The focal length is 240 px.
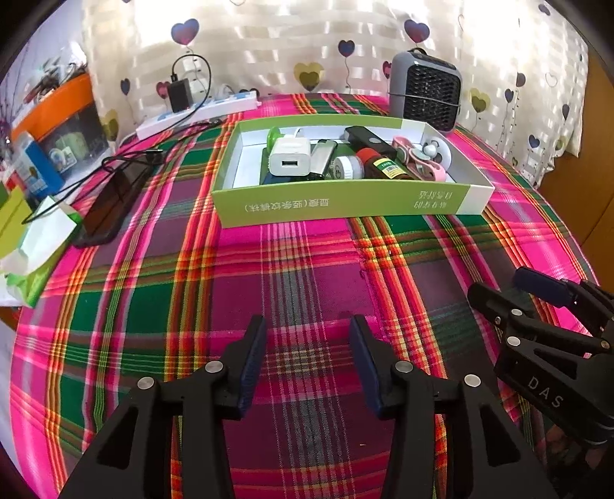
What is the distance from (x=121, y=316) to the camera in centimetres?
12.7

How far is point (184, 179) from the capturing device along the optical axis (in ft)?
0.728

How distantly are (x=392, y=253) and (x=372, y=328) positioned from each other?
5.8cm

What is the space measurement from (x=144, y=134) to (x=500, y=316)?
568mm

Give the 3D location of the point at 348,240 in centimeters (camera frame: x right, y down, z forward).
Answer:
(2.9, -1.4, 16.4)

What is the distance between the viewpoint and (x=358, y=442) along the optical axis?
0.088m

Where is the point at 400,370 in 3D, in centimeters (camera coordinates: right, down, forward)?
(3.3, 3.8, 7.2)

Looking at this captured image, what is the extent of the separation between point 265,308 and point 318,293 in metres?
0.032

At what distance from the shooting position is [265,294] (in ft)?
0.457

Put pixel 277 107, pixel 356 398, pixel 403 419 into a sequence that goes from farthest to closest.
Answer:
pixel 277 107 > pixel 356 398 > pixel 403 419

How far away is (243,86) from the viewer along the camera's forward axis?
0.410 metres

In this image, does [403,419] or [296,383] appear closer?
[403,419]

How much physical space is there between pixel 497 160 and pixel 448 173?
18.7cm

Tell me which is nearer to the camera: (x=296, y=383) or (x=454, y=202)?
(x=296, y=383)

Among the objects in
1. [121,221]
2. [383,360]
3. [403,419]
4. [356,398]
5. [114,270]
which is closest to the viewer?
[403,419]

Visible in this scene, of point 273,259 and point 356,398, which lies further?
point 273,259

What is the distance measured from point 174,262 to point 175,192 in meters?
0.096

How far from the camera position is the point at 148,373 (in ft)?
0.345

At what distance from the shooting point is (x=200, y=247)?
162mm

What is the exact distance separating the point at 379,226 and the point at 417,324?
0.080 m

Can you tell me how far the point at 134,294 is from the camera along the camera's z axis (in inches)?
5.39

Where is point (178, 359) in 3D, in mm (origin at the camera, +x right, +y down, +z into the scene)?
(-73, 56, 113)

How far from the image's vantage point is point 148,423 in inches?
1.75
